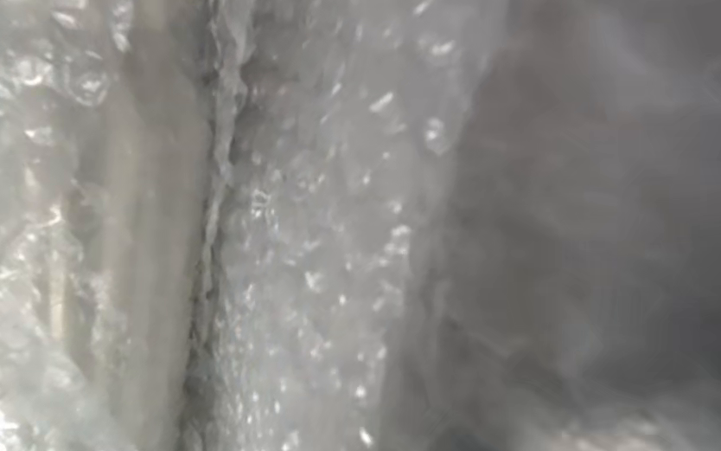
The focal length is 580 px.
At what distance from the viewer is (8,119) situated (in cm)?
8.9

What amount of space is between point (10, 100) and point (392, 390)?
0.08 m

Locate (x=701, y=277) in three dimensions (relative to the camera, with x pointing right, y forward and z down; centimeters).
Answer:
(3.8, 7.0, 0.5)

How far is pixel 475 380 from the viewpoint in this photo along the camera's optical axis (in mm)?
95

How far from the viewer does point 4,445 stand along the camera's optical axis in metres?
0.12

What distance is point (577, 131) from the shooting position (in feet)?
0.26

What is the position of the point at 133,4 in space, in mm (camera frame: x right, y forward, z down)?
(-37, 90, -33)

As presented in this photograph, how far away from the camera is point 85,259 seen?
101 millimetres

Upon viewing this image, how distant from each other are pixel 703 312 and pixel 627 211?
0.044 ft

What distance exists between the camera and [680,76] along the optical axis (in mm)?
69

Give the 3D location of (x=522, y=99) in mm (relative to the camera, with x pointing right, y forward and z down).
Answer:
(22, 83, -16)

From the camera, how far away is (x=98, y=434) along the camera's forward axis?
119mm

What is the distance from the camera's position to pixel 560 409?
8.4 centimetres

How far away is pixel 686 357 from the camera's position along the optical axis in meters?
0.07

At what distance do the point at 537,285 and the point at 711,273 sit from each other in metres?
0.02

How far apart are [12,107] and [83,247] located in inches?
0.98

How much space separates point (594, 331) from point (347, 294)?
40mm
